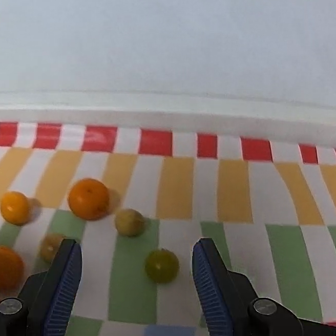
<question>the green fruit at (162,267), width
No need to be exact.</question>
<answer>~3 cm.</answer>
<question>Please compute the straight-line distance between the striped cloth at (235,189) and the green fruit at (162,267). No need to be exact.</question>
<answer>~15 cm.</answer>
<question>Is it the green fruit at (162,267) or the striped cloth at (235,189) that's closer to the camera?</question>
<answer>The green fruit.</answer>
